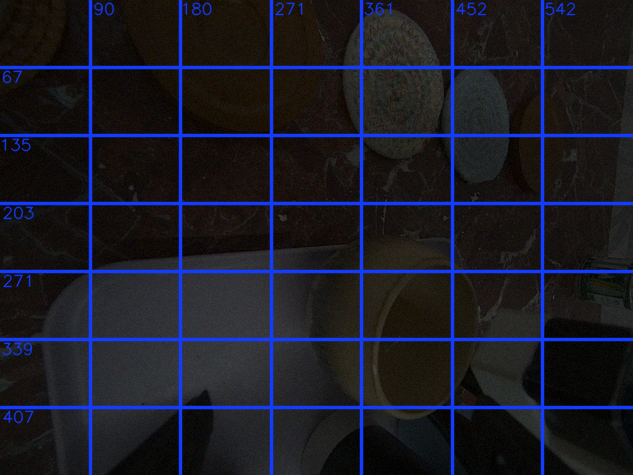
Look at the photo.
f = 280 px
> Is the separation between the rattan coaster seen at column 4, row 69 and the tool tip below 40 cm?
Yes
